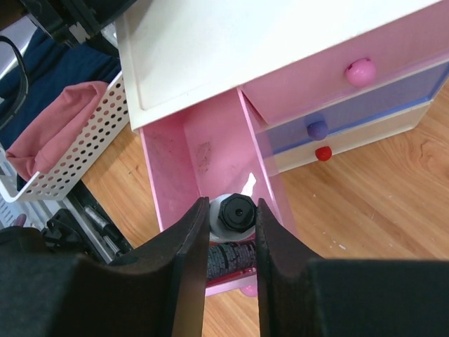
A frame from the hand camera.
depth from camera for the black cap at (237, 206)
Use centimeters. Approx. 13.8 centimeters
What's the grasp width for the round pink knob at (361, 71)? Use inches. Approx. 0.7 inches
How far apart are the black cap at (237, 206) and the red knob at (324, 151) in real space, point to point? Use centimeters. Approx. 23.6 centimeters
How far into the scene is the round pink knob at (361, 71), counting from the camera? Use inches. Approx. 7.6 inches
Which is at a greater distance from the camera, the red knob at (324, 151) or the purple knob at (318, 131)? The red knob
